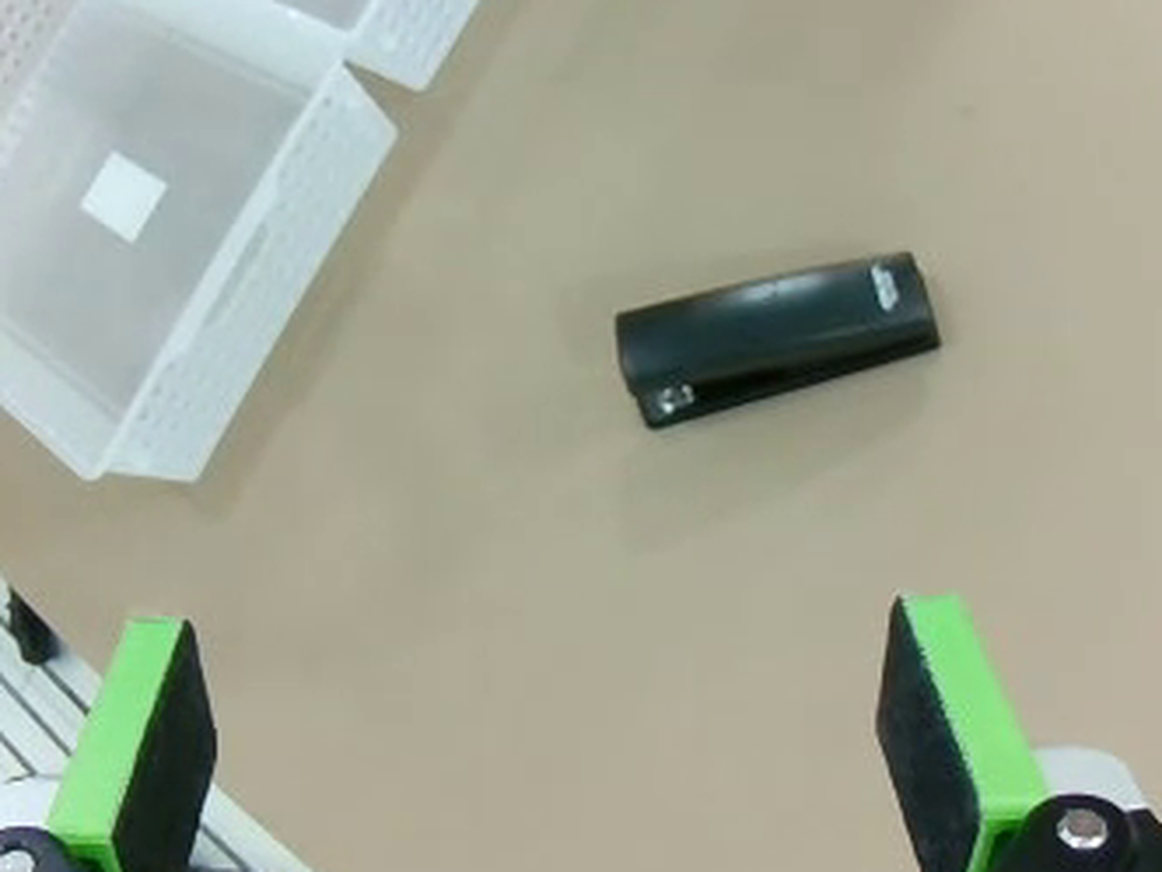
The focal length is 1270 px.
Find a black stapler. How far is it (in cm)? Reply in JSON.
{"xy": [722, 348], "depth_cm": 45.4}
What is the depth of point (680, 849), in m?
0.441
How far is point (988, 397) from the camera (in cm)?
45.1
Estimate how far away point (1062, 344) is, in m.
0.445
